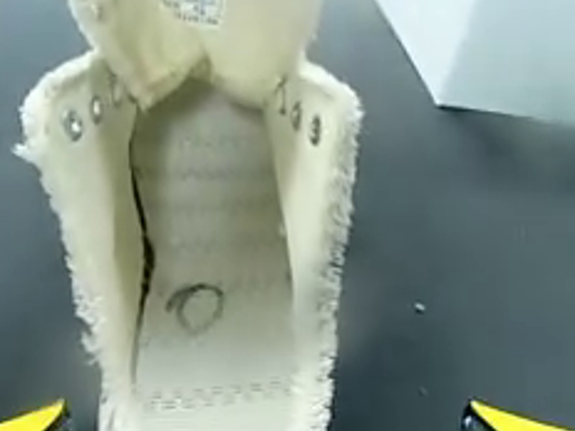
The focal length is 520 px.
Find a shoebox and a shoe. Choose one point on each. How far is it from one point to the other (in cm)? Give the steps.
Shoebox: pixel (568, 16), depth ≈ 29.4 cm
Shoe: pixel (199, 241), depth ≈ 22.9 cm
Difference in the image plane ≈ 27.9 cm
Depth difference = 29.4 − 22.9 = 6.5 cm
Total distance = √(difference in the image plane² + depth difference²) = √(27.9² + 6.5²) = 28.6 cm
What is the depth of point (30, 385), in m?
0.18
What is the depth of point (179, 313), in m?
0.20
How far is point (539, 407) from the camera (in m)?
0.21
